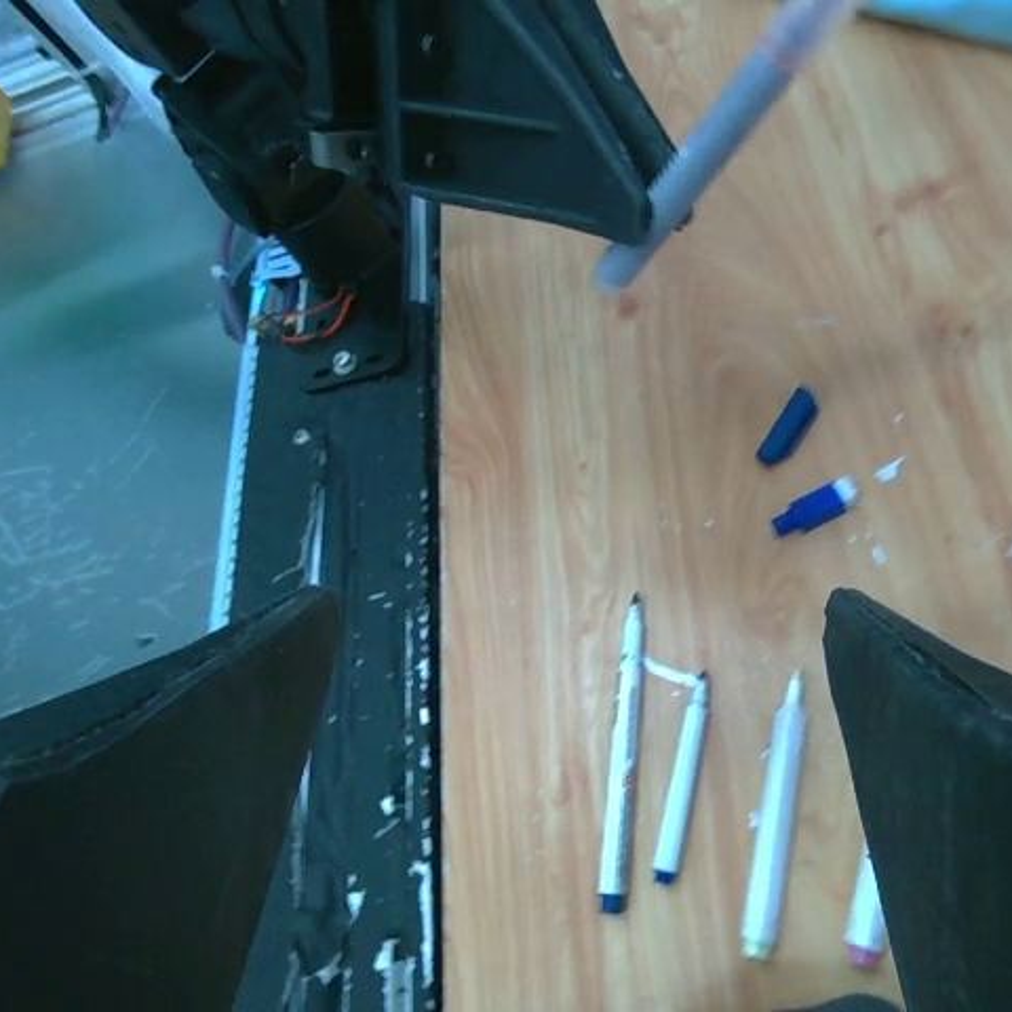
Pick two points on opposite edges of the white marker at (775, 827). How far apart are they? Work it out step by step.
Actual span ~ 11.0 cm
Endpoints: (754, 959), (800, 673)
Apparent span = sqrt((800 - 754)**2 + (959 - 673)**2) = 290 px
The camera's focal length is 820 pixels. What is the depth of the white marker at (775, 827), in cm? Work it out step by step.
Depth = focal length * actual span / apparent span = 820 * 11.0 / 290 = 31.1 cm
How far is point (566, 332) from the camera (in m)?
0.469
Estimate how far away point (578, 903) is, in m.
0.336
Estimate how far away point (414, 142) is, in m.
0.231
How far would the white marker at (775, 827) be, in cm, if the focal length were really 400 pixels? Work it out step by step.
Depth = focal length * actual span / apparent span = 400 * 11.0 / 290 = 15.2 cm
